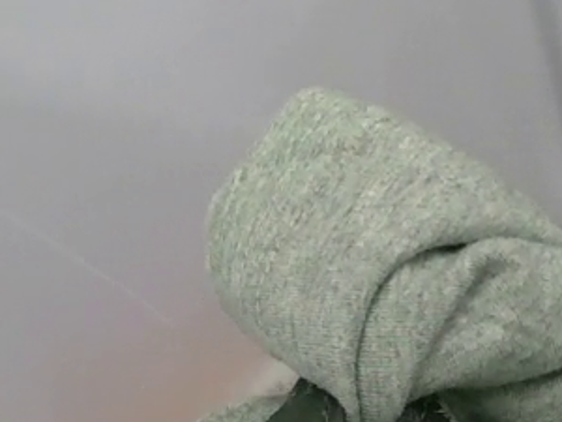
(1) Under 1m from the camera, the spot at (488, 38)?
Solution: yes
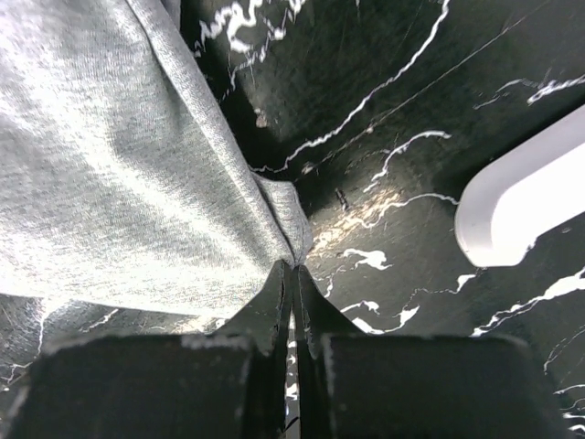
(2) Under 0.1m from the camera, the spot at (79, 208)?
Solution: no
